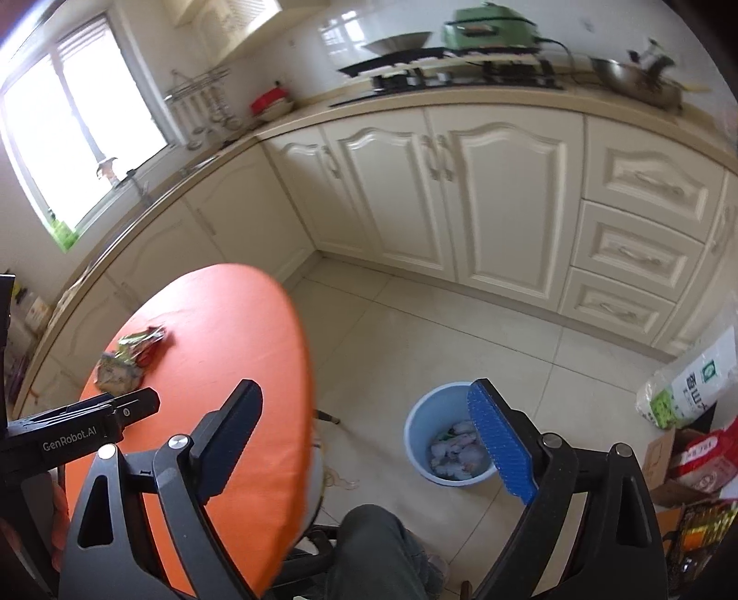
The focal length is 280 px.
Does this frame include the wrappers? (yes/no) yes
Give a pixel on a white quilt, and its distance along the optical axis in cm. I can't answer that: there isn't a white quilt in the photo.
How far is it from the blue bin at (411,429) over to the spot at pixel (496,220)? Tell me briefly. Around 56.4 cm, point to point.
